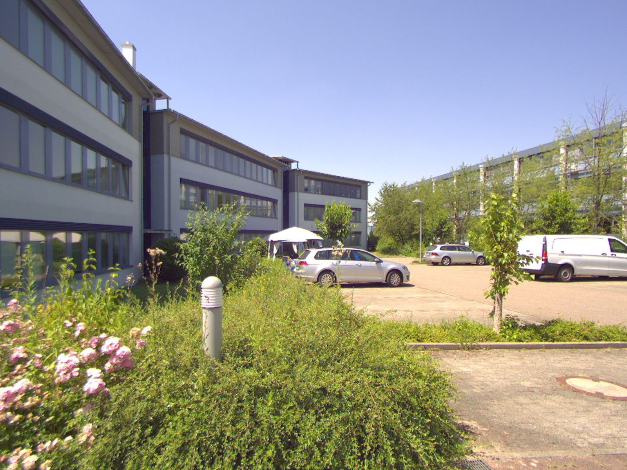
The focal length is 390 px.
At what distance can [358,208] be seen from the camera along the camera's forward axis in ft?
184

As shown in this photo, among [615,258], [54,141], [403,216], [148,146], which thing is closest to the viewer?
[54,141]

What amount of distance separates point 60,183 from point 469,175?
1342 inches

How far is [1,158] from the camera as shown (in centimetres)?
996

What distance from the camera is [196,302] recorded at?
52.8 ft

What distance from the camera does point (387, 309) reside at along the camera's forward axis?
30.2 ft

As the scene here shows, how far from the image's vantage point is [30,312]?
1080 cm

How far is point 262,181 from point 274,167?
142 inches

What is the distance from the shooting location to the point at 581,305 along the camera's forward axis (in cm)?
998

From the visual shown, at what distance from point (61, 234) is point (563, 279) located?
19065 mm

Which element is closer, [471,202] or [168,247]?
[168,247]

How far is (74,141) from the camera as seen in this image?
13875 mm

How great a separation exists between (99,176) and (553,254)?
20.3 meters

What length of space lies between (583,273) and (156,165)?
922 inches

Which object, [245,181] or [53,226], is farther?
[245,181]

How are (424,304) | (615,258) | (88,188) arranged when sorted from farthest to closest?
(615,258)
(88,188)
(424,304)

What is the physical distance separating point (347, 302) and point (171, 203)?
58.1ft

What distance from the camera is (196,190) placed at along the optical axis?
27.4 metres

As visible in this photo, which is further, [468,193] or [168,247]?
[468,193]

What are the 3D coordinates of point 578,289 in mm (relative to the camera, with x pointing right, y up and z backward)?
(8506, -1676, -12808)

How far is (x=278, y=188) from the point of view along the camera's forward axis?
42.4 m

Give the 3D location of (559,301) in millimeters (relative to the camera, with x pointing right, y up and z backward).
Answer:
(6464, -1689, -10474)

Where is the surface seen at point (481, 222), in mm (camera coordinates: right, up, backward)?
(2731, 192, -6425)
